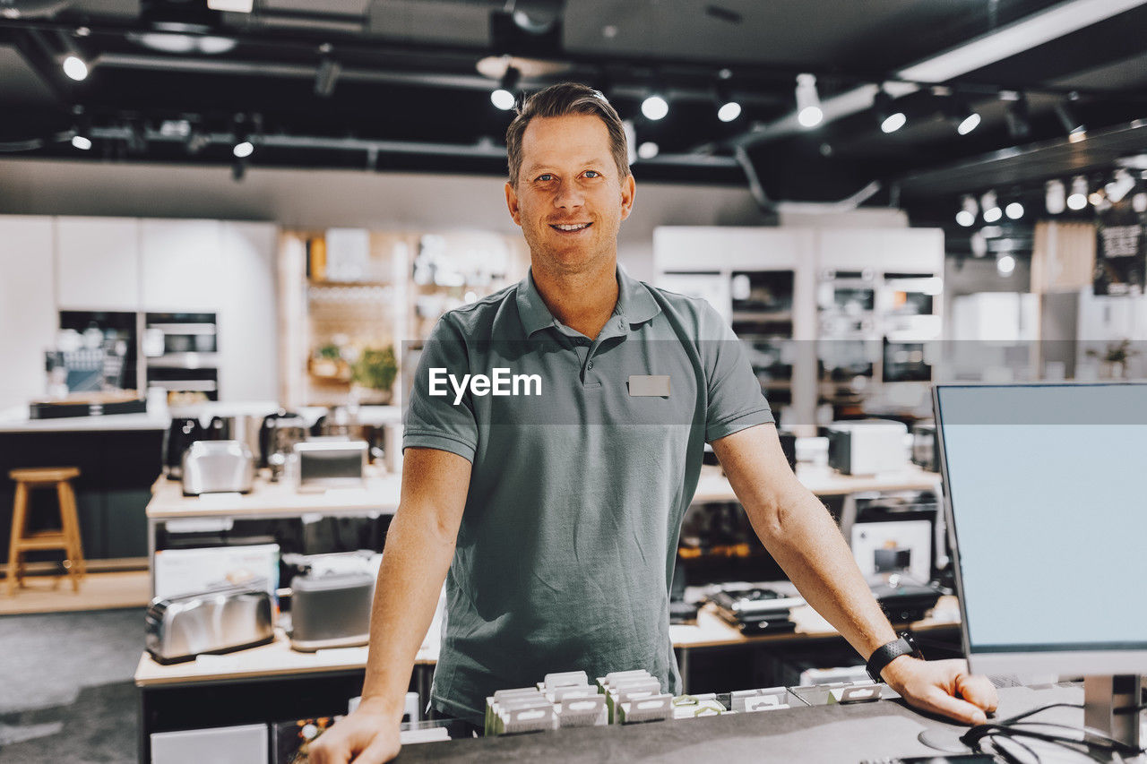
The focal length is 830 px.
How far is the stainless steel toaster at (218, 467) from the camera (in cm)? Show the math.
Endpoints: (182, 468), (254, 468)
Physical size ≈ 27.5 cm
Size in the image = 254 - 182 = 72 px
Distance = focal length × physical size / size in the image = 830 × 27.5 / 72 = 317.0 cm
